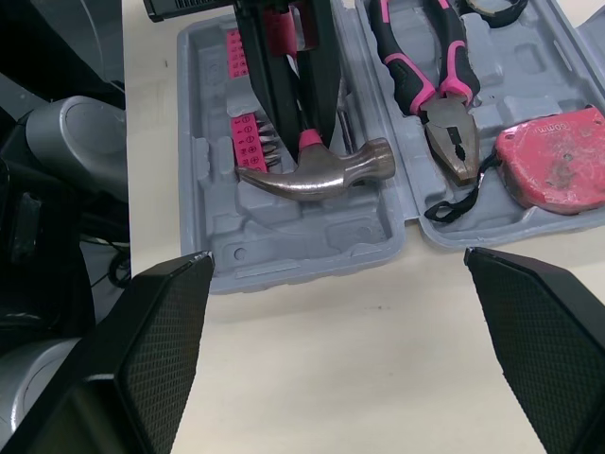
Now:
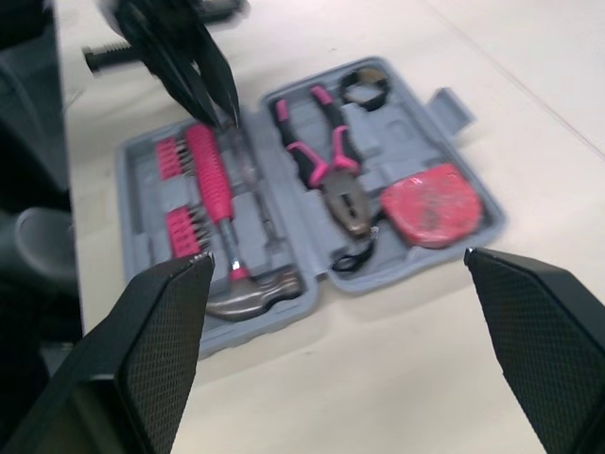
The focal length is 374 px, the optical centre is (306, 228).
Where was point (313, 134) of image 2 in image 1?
[418, 47]
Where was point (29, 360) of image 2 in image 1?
[71, 255]
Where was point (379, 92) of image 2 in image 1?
[511, 3]
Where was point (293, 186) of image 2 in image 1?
[388, 108]
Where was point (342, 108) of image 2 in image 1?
[461, 18]
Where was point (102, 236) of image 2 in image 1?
[155, 135]
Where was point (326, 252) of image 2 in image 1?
[420, 194]
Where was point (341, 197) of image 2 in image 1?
[446, 130]
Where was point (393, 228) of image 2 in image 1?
[508, 179]
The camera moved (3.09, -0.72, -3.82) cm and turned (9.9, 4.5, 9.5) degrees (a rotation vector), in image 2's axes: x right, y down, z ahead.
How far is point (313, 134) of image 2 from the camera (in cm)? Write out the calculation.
In image 1: (418, 47)
Lens distortion: small
Corrected for the turn = (418, 47) rotated by (-9.9, -4.5, -9.5) degrees = (357, 111)
Parallax in x = 357 - 313 = 44 px
Pixels from centre = 357 - 306 = 51 px
Depth = (focal length * move right - pixels from centre * move ahead) / parallax = (374 * 3.09 - 51 * (-3.82)) / 44 = (1155.66 - (-194.82)) / 44 = 1350.48 / 44 = 30.7 cm
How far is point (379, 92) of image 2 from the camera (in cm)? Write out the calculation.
In image 1: (511, 3)
Lens distortion: small
Corrected for the turn = (511, 3) rotated by (-9.9, -4.5, -9.5) degrees = (429, 65)
Parallax in x = 429 - 379 = 50 px
Pixels from centre = 429 - 306 = 123 px
Depth = (focal length * move right - pixels from centre * move ahead) / parallax = (374 * 3.09 - 123 * (-3.82)) / 50 = (1155.66 - (-469.86)) / 50 = 1625.52 / 50 = 32.5 cm
